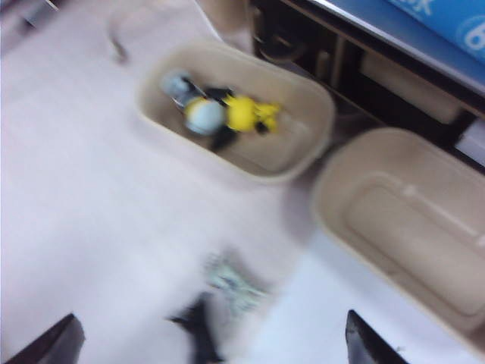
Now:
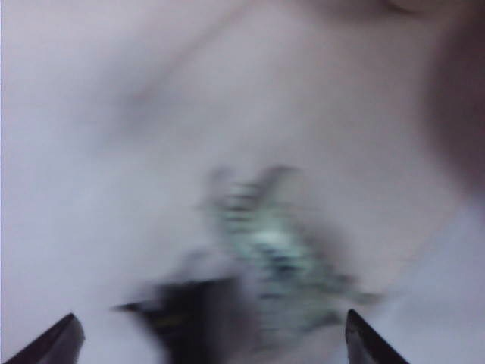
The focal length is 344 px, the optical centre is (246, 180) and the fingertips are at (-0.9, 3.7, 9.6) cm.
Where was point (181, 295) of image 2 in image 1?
[195, 310]
